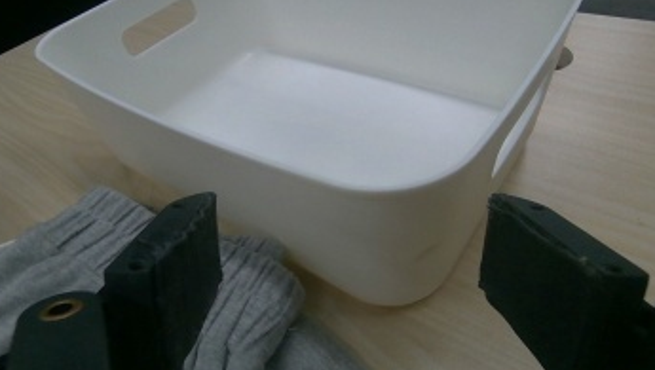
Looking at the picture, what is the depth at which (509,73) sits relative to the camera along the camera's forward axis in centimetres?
27.5

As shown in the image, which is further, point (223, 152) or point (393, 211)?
point (223, 152)

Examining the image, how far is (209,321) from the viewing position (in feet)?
0.559

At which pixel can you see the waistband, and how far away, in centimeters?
[8,295], 18.7 centimeters

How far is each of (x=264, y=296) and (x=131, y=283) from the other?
115 millimetres

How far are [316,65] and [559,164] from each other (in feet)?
0.682

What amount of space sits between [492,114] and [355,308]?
17.3 centimetres

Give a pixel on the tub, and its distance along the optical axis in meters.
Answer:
(338, 105), 0.321 meters

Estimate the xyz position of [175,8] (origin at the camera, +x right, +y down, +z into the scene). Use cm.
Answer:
(-18.8, -21.8, 50.3)

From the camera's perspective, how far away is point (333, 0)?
0.325 m

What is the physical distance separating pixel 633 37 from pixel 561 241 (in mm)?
358

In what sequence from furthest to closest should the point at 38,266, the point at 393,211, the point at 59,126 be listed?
the point at 59,126 → the point at 38,266 → the point at 393,211

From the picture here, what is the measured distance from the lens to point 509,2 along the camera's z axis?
25.2cm

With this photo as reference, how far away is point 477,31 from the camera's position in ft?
0.896

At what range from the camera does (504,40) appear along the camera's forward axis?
266 millimetres

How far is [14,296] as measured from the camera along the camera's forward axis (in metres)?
0.186

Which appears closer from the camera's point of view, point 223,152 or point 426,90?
point 223,152

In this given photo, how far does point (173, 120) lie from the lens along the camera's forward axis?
33.5 cm

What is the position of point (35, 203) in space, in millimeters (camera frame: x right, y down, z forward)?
(-211, 14, 289)
